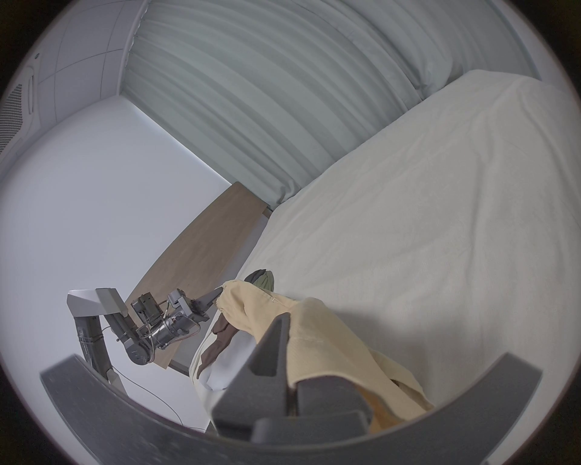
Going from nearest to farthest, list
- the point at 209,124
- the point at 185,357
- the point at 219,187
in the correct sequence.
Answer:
the point at 185,357
the point at 209,124
the point at 219,187

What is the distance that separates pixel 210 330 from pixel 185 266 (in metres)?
0.43

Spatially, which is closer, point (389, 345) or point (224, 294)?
point (389, 345)

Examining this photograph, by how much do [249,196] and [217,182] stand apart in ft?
1.11

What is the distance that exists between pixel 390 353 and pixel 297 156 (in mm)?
1244

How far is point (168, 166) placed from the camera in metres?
1.11

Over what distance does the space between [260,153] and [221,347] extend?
130.3cm

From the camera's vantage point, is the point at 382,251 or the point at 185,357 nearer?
the point at 382,251

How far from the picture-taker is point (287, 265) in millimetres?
581

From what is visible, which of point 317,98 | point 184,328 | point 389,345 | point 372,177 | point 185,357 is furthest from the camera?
point 317,98

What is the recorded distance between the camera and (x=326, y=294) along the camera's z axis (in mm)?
340

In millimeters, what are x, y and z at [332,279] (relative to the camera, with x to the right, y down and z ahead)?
(101, 110, 357)

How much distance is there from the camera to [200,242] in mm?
1007

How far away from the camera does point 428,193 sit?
27.1 centimetres

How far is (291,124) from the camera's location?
3.194 ft

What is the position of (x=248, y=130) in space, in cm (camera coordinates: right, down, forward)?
(-32.2, -79.7, 106.2)

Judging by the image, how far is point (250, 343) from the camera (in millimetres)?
402

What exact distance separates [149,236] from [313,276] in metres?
1.13

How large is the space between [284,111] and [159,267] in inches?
51.54

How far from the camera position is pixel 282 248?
73.1cm

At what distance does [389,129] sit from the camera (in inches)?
27.04

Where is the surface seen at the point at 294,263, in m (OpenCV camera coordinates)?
(0.017, 0.107, 0.552)

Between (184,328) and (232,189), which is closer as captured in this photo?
(184,328)
